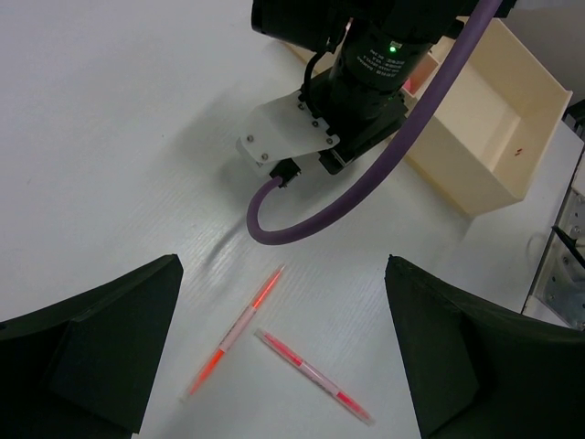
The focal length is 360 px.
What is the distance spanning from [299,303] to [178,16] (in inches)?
13.62

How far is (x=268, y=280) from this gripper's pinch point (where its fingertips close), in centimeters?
22.0

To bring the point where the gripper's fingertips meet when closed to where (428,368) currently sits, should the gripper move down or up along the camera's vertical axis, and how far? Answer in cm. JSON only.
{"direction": "down", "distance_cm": 2.4}

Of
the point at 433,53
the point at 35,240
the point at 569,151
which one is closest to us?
the point at 35,240

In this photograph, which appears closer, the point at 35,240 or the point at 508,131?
the point at 35,240

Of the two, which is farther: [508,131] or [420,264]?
[508,131]

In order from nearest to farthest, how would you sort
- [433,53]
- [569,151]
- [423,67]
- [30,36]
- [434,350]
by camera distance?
[434,350]
[30,36]
[423,67]
[433,53]
[569,151]

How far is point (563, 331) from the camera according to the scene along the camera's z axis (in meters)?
0.072

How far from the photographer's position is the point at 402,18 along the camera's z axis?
194mm

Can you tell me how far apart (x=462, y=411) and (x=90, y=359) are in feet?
0.292

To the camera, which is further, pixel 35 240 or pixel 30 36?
pixel 30 36

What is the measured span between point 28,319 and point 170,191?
28.2 centimetres

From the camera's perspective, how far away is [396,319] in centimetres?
13.4

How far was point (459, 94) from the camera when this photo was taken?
1.695 ft

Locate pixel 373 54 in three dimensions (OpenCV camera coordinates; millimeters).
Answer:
(51, -108, 233)

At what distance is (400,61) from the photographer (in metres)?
0.232

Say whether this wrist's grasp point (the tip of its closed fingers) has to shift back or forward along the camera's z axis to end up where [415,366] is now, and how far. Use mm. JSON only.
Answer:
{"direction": "back", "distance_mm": 35}

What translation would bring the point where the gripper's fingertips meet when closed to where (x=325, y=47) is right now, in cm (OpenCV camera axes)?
(2.7, -13.6, 9.4)

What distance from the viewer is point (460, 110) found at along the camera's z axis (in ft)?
1.671

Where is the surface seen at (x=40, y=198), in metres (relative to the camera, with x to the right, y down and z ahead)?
(-0.227, -0.019, 0.316)

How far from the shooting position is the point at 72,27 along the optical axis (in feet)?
1.187

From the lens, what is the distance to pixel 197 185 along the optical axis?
0.364 m

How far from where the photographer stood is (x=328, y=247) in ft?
1.295

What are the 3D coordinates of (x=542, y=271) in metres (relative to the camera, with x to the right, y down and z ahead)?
(0.338, 0.071, 0.487)

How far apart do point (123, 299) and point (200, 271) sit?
247mm

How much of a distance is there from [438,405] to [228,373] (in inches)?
10.69

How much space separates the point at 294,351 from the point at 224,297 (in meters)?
0.088
